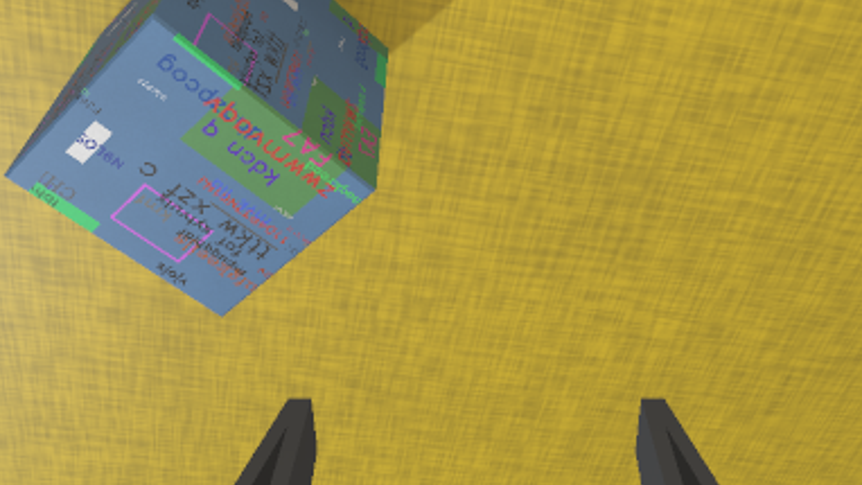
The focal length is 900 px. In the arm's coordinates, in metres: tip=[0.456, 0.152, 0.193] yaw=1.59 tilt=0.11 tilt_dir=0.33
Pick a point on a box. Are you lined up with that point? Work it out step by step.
Box: pixel (215, 118)
Going straight down, the gripper lands at: (457, 26)
Error right in the picture ~ -0.059 m
Error up in the picture ~ 0.016 m, after correcting for the viewing angle (in raw pixels, the point is below the landing spot)
Picture right, in the arm's axes = (cos(yaw), sin(yaw)) = (cos(1.59), sin(1.59)) = (-0.019, 1.000)
Picture up, in the arm's axes = (-sin(yaw), cos(yaw)) = (-1.000, -0.019)
Move = error right * picture right + error up * picture up = -0.059 * (-0.019, 1.000) + 0.016 * (-1.000, -0.019) = (-0.015, -0.059) m
Goal = tip + move = (0.456, 0.152) + (-0.015, -0.059) = (0.441, 0.093) m
Distance to move = sqrt((-0.015)**2 + (-0.059)**2) = 0.061 m
Lined up (within 0.02 m)? 0.061 >= 0.02, so no
